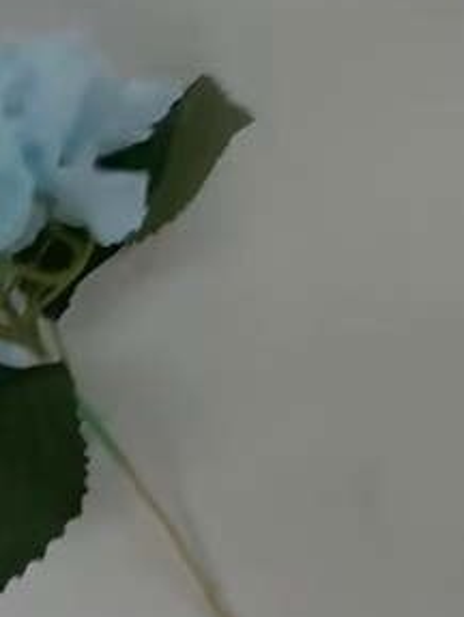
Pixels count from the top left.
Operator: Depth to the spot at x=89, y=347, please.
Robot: 31.5 centimeters or so.
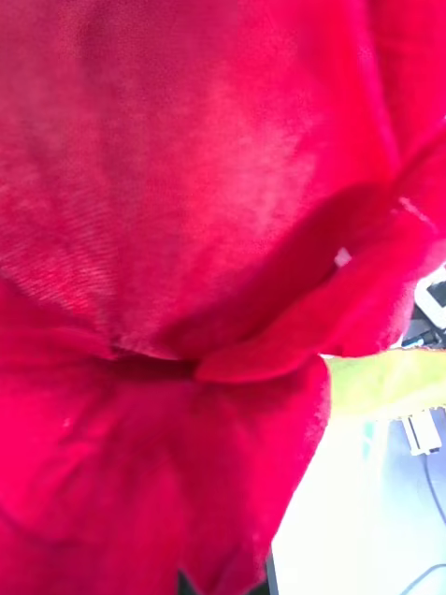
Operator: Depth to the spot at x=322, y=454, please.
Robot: 53.0 centimeters or so.
